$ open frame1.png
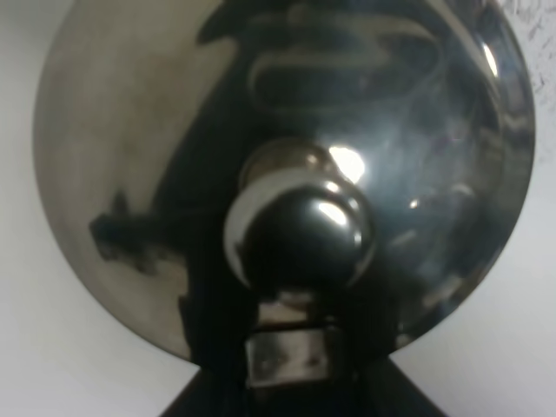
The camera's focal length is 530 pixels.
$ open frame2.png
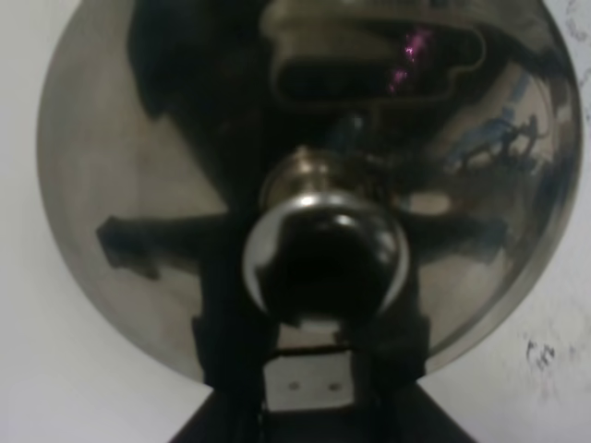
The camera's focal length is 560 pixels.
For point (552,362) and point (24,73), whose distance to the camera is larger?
Point (24,73) sits farther back.
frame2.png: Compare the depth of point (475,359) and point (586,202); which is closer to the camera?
Point (586,202).
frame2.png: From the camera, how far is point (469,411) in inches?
I'd estimate 8.8 in.
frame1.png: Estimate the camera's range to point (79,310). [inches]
It's about 10.2 in away.
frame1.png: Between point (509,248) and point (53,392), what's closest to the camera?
It looks like point (509,248) is nearer.
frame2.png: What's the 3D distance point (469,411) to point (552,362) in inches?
Looks like 1.5 in.
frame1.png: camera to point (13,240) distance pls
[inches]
Estimated at 9.9 in.
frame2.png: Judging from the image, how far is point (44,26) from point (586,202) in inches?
~8.7 in
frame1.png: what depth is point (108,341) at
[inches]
10.6 in or so.
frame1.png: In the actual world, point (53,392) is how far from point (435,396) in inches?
About 7.8 in.
